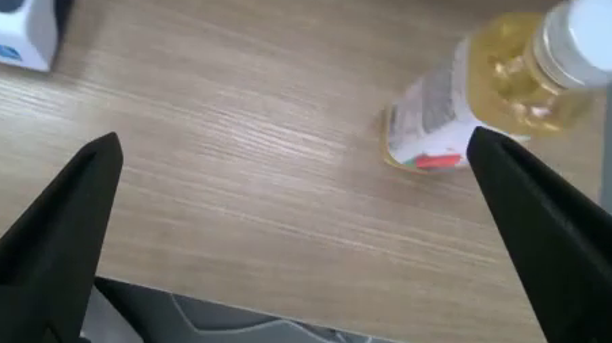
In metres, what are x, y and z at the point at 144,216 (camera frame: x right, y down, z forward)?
(-0.127, 0.035, 0.334)

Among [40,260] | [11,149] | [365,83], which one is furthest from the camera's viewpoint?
[365,83]

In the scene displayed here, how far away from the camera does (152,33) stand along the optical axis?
0.364 meters

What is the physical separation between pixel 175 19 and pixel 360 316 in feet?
0.966

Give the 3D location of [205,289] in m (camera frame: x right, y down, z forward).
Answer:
(-0.079, 0.092, 0.337)

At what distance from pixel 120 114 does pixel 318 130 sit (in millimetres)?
166

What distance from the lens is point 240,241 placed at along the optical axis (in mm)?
349

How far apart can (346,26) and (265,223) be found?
0.197 metres

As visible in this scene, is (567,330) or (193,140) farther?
(193,140)

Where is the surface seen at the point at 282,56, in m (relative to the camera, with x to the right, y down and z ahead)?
(-0.022, -0.102, 0.389)

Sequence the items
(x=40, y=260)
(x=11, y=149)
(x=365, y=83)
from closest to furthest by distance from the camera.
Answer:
1. (x=40, y=260)
2. (x=11, y=149)
3. (x=365, y=83)

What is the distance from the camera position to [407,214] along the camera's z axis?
0.390 meters

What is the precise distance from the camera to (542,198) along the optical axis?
0.321 feet

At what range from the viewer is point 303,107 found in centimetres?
38.4

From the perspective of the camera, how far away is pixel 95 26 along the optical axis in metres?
0.352

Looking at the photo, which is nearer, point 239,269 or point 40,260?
point 40,260

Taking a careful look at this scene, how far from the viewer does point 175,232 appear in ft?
1.107

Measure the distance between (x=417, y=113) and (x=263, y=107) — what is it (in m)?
0.127

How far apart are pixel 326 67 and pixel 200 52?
112 millimetres

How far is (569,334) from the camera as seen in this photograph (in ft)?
0.292

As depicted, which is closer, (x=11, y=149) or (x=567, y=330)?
(x=567, y=330)

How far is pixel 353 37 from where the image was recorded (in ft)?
1.344

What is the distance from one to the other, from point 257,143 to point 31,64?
0.187 meters
